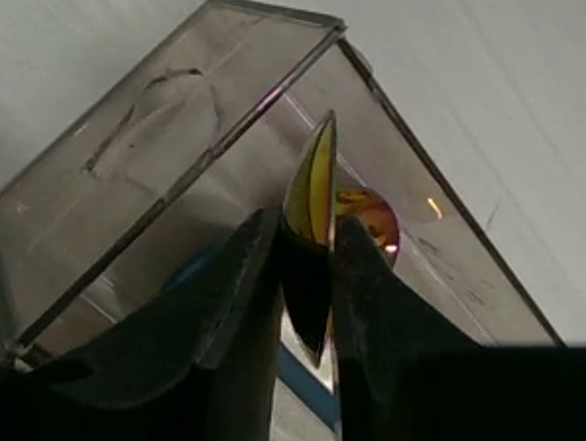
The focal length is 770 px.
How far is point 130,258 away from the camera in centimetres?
19.7

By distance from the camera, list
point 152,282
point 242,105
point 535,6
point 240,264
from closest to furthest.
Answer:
1. point 240,264
2. point 242,105
3. point 152,282
4. point 535,6

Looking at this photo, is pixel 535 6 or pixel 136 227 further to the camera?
pixel 535 6

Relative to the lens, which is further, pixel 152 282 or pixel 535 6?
pixel 535 6

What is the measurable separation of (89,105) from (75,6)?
0.076 feet

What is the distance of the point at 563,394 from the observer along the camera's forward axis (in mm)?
33

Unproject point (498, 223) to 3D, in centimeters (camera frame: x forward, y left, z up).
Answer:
(25.3, -6.8, -0.1)

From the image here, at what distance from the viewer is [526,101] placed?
24.2 cm

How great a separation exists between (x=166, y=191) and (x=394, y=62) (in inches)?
4.15

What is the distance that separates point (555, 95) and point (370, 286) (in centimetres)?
17.1

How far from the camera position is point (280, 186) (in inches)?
8.28

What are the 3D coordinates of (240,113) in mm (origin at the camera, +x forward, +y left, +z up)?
(135, 9, 19)

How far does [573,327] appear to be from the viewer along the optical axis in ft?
0.942

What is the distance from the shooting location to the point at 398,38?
0.213 metres

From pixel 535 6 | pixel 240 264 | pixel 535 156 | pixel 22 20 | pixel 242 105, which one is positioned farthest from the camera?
pixel 535 156

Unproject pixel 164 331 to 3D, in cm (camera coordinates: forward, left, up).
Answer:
(9.0, 1.4, -1.2)

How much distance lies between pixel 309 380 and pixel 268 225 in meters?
0.112

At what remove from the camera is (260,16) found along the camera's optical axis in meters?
0.160

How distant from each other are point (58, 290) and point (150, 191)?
2.2 cm

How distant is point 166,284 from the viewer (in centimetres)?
20.4

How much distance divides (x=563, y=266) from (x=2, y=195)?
19.0 cm

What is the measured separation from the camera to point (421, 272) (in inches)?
9.51

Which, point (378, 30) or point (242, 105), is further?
point (378, 30)
